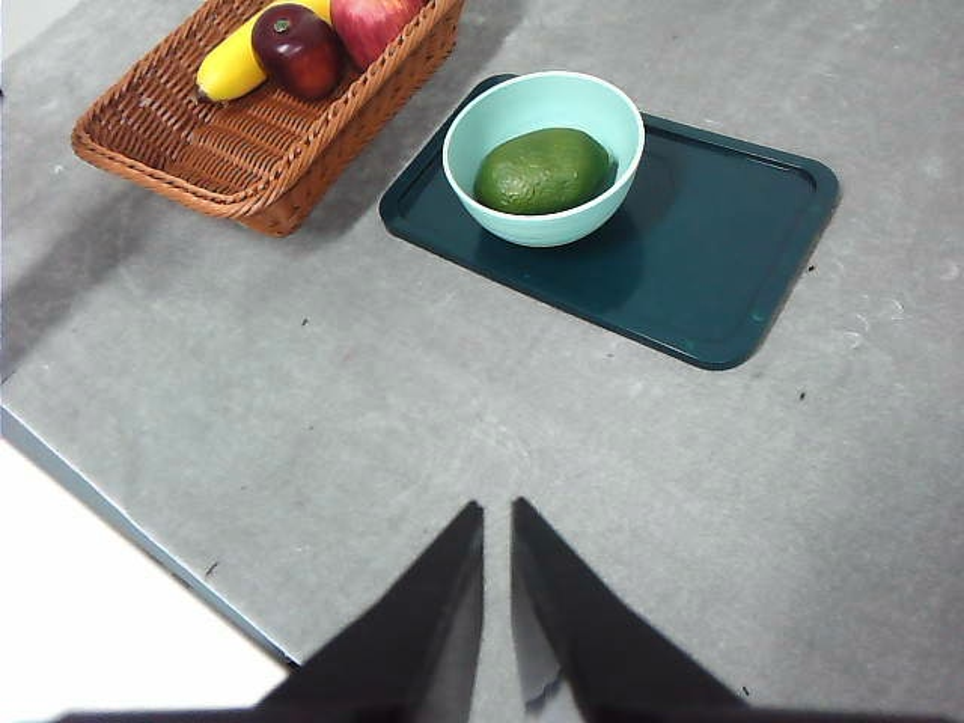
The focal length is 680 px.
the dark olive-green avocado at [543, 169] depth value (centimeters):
39.9
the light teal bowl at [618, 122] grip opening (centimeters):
11.7
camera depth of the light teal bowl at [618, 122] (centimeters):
41.0
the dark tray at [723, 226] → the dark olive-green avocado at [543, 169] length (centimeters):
11.9
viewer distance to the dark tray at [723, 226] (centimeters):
42.0
